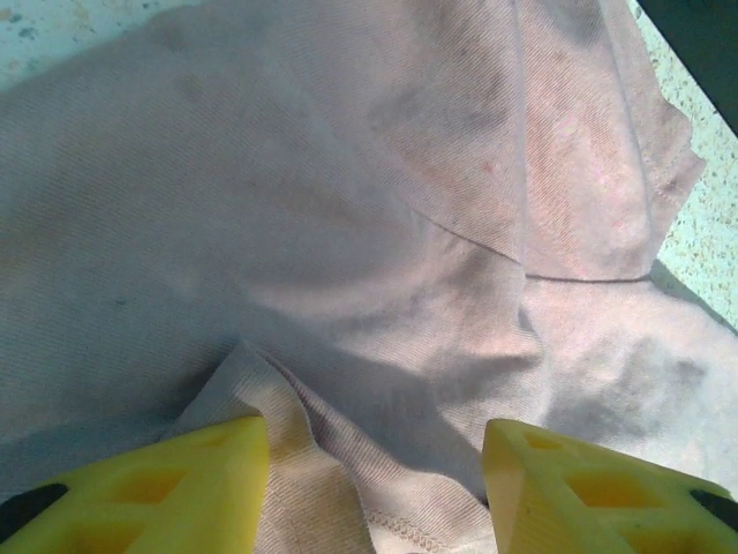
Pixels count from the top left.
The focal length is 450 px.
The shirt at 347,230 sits 5 in from the camera.
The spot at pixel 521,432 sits 3 in from the camera.
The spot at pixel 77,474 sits 3 in from the camera.
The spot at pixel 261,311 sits 4 in from the camera.
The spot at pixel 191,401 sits 4 in from the camera.
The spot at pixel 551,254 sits 6 in from the camera.
